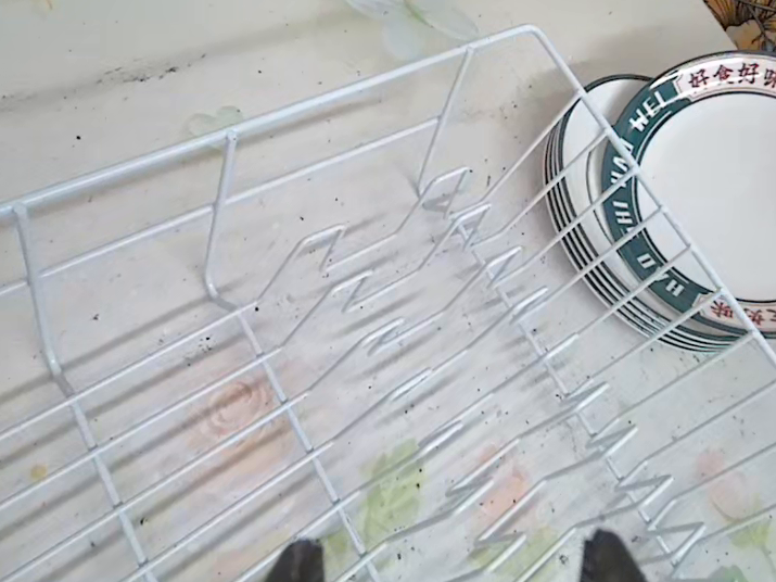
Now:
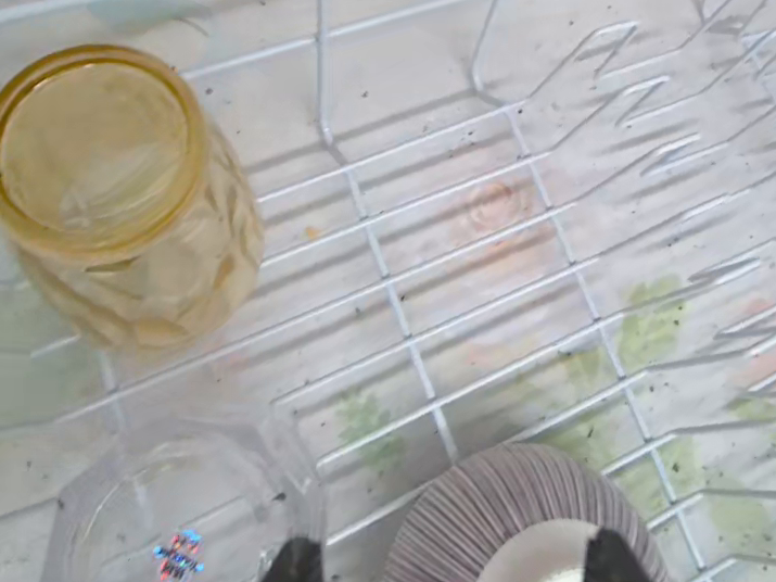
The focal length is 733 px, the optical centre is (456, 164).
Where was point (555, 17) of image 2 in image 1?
[285, 216]
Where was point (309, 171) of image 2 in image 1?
[34, 407]
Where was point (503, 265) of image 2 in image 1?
[245, 464]
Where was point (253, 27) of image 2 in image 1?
out of view
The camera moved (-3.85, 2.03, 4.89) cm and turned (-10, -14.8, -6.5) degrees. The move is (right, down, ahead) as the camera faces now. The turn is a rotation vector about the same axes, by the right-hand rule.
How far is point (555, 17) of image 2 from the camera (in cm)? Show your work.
Match in image 1: (285, 216)
Lens distortion: small, but non-square pixels can throw off triangulation
Depth ≈ 39.7 cm
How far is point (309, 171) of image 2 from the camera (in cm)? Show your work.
Match in image 1: (34, 407)
Lens distortion: small, but non-square pixels can throw off triangulation
Depth ≈ 34.0 cm
